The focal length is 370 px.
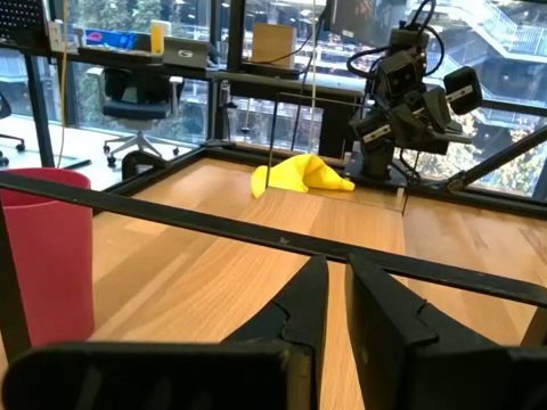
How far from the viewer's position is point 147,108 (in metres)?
3.101

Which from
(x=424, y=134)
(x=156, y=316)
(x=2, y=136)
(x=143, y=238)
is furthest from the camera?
(x=2, y=136)

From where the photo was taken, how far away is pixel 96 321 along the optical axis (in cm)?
33.0

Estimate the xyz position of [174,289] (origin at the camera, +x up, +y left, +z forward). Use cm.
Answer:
(-8.5, 9.8, 37.7)

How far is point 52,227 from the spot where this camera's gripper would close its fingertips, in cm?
21.5

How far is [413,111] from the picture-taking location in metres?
0.518

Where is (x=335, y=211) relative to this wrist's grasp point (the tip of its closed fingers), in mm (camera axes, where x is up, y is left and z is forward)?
(11, -68, 404)

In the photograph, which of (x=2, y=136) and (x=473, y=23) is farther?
(x=2, y=136)

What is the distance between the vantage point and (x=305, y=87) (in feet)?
3.530

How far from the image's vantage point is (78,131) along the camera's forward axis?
3.883m

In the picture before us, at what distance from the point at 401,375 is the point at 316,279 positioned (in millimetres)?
30

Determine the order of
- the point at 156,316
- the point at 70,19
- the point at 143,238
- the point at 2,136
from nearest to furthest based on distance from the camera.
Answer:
1. the point at 156,316
2. the point at 143,238
3. the point at 70,19
4. the point at 2,136

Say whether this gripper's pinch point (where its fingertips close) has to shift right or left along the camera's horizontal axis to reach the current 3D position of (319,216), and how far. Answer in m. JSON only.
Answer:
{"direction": "right", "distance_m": 0.042}

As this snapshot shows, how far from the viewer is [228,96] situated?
3.929 feet

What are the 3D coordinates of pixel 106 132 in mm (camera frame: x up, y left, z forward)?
(711, 1632, 3770)

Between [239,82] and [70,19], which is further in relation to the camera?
[70,19]

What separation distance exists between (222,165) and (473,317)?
1.760ft

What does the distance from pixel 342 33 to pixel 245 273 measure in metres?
0.840

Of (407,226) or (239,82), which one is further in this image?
(239,82)

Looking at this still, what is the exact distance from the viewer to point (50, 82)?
9.879 feet

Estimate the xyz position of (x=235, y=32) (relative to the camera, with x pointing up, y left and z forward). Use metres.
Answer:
(0.507, 0.110, 1.097)

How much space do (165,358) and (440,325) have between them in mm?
47

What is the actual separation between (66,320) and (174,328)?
0.272 feet

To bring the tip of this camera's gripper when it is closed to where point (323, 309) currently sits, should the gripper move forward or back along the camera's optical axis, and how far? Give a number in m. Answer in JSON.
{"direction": "back", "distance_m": 0.036}

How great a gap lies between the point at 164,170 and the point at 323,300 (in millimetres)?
630

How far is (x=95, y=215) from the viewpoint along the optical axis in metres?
0.510

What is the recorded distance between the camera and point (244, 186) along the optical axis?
67.0 centimetres
